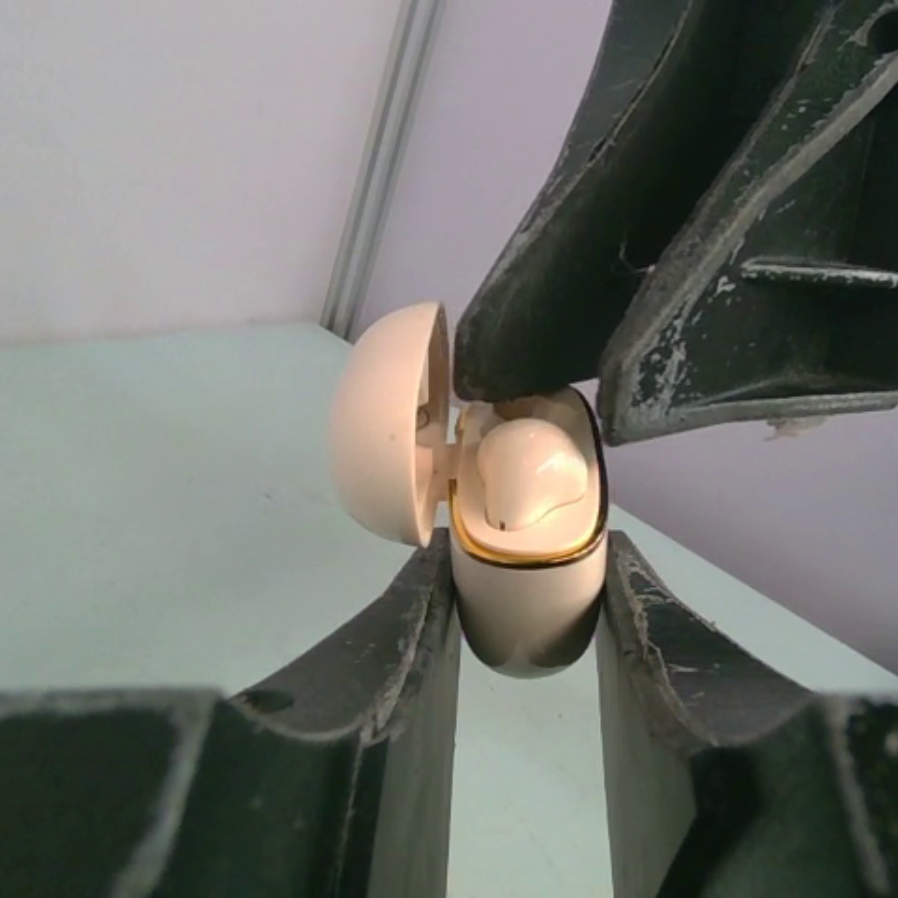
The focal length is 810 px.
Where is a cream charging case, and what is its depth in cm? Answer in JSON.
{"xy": [519, 472], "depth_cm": 10.8}
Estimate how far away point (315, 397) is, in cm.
73.9
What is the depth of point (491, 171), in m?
0.807
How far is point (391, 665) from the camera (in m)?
0.086
